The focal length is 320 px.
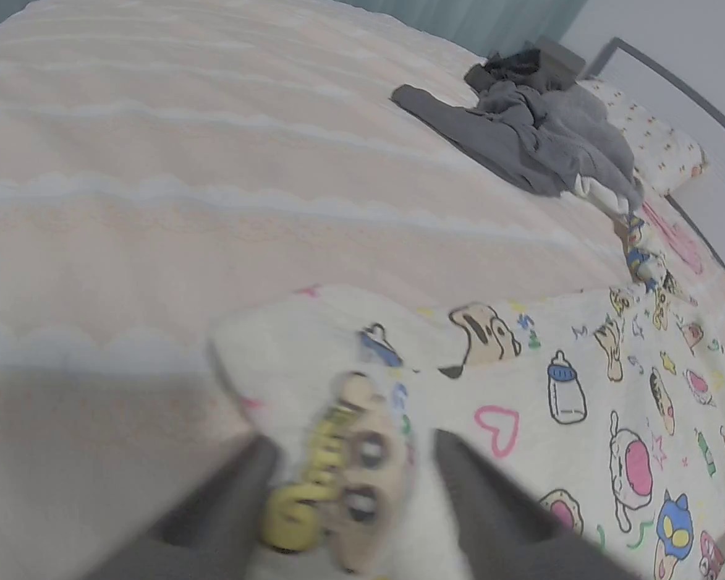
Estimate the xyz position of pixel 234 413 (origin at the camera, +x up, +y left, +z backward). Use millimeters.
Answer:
(-37, 37, -87)

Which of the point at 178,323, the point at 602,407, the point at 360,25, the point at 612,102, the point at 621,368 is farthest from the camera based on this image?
the point at 612,102

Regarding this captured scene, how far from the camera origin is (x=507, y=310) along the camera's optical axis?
152 millimetres

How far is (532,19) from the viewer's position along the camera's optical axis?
1.214 meters

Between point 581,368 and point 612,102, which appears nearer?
point 581,368

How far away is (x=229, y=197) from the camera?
0.137 meters

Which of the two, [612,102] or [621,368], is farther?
[612,102]

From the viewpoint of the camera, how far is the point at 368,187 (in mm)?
181

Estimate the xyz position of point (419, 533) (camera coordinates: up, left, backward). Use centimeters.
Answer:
(-7.1, -1.7, -8.1)

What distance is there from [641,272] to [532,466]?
0.294 m

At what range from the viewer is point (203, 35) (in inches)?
9.68

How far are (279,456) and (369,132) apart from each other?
0.727 feet

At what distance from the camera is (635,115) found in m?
0.979

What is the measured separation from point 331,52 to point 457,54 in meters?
0.632

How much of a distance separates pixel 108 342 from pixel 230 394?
4.3 cm

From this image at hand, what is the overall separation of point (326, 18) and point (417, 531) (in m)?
0.661

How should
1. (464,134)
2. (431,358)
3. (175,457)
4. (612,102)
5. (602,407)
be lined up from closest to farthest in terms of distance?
(175,457)
(431,358)
(602,407)
(464,134)
(612,102)

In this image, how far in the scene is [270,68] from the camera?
238mm

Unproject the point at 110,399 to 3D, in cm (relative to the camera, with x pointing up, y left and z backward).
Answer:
(-3.3, 7.3, -7.6)

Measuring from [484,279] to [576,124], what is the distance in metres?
0.344

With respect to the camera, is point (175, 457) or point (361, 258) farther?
point (361, 258)

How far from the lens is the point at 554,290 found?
19.2cm

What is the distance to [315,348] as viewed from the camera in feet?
0.328
